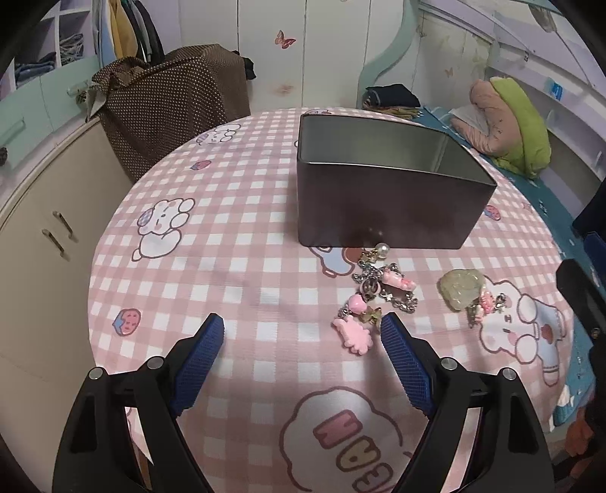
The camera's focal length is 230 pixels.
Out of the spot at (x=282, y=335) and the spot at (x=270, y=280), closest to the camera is the spot at (x=282, y=335).
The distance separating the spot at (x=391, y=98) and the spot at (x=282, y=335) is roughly 150 cm.
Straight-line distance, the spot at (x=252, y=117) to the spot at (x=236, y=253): 32 cm.
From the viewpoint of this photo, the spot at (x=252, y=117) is 36 cm away.
